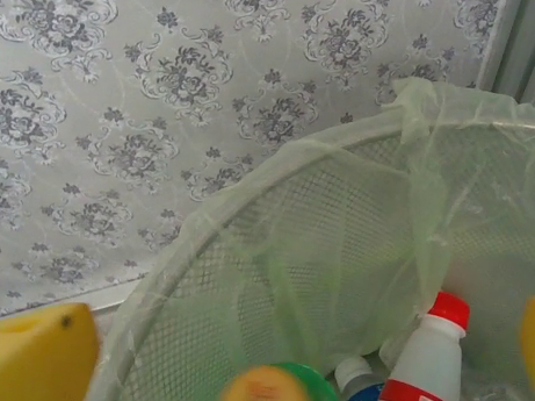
Tell me whether the red-capped white bottle at x=425, y=372 is above or below the gripper axis in the wrist view, and how far. (Unit: cm)
Answer: down 16.1
Does the ray from the fingers go within 0.85cm of the bin at x=281, y=186? Reply YES or NO.
Answer: NO
how much left or right till im lined up with the red-capped white bottle at x=425, y=372
(Unit: cm)
Answer: right 7.1
If the hand keeps moving straight where it points, how far until the fingertips are level with the red-capped white bottle at x=425, y=372? (Unit: cm) Just the number.
Answer: 11.6
Along the line the hand is pointing, how far ahead of the fingertips does the bin at x=281, y=186 lie? (Unit: cm) Just the number.
Answer: 8.9
